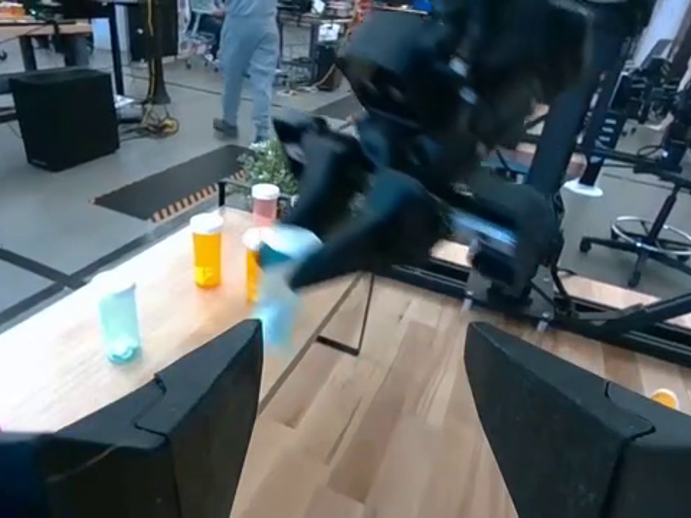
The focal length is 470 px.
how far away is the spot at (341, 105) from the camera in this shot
Around 505.7 centimeters

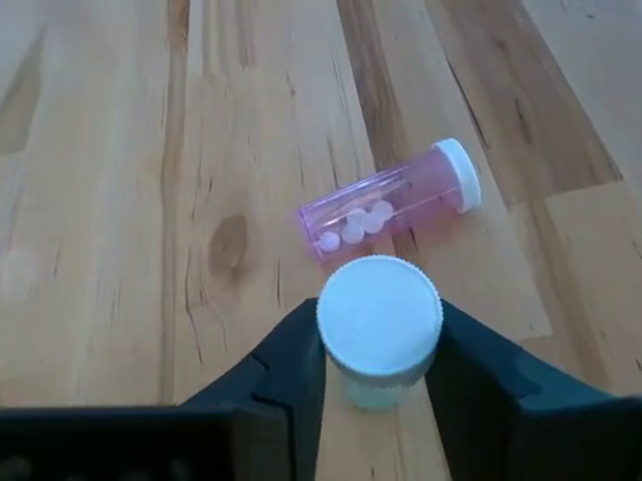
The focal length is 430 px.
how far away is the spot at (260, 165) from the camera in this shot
Around 19.7 centimeters

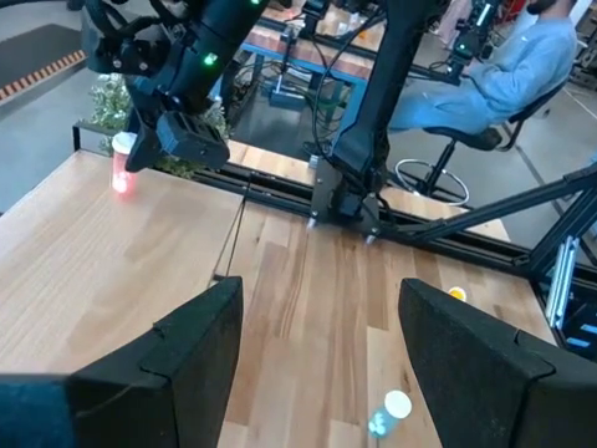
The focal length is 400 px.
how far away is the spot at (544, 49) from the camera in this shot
Around 174.4 centimeters

